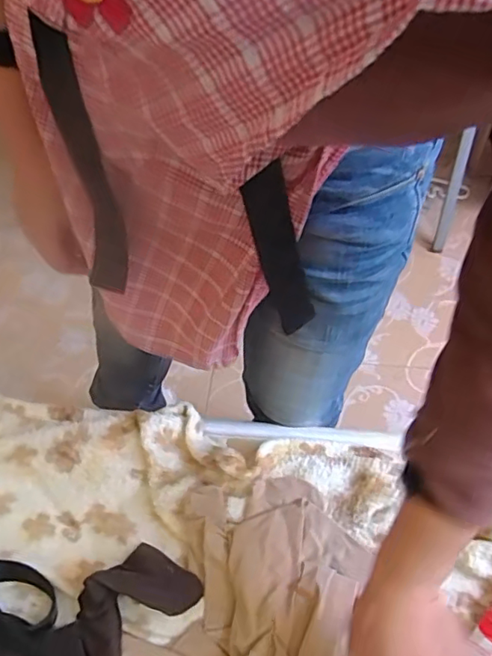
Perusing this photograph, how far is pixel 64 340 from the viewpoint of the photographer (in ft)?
4.34

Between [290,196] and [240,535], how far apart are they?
1.097 ft

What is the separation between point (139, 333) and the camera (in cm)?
57.0

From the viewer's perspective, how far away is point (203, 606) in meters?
0.52

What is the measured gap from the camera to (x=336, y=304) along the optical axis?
50.8 centimetres

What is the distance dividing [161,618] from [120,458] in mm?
177

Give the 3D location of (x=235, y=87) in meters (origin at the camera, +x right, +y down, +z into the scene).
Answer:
(-0.004, -0.101, 0.252)

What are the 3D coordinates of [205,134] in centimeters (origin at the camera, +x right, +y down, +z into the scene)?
(-1.9, -9.2, 28.3)

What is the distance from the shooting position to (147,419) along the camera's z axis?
621mm

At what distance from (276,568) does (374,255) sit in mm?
310

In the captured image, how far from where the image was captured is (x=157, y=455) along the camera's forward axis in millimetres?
607

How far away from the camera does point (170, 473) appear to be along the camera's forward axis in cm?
60.5

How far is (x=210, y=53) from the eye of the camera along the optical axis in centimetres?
24.4

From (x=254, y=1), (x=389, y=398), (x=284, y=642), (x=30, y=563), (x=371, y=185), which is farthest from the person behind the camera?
(x=389, y=398)

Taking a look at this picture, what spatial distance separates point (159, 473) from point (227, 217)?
0.997 ft

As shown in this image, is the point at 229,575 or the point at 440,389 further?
the point at 229,575

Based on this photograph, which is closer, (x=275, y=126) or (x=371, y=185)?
(x=275, y=126)

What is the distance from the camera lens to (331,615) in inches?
19.41

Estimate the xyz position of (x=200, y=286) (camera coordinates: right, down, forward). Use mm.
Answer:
(-41, -37, 522)

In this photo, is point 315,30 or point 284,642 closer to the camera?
point 315,30

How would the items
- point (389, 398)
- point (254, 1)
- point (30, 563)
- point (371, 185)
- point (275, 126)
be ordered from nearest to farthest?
point (254, 1) < point (275, 126) < point (371, 185) < point (30, 563) < point (389, 398)

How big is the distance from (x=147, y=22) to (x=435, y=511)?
0.33 metres

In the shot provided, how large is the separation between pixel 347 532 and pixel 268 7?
476 millimetres
